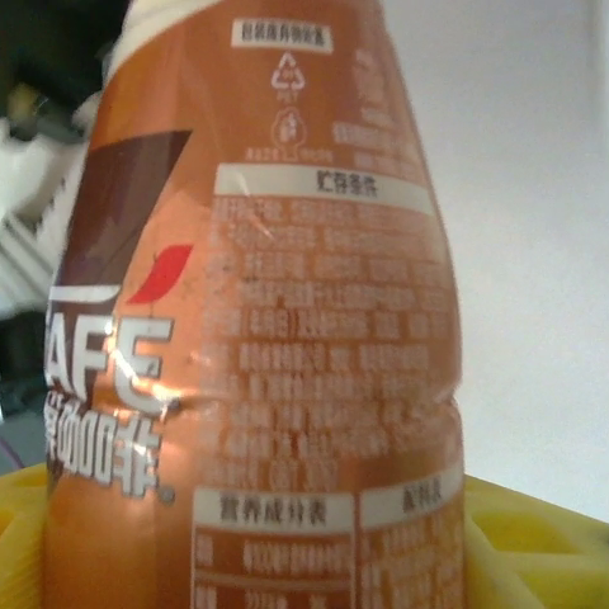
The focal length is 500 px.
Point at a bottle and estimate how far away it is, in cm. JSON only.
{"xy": [255, 437], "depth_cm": 5.7}
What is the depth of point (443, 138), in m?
0.392
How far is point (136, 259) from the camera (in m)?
0.066
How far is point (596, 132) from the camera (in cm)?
33.8
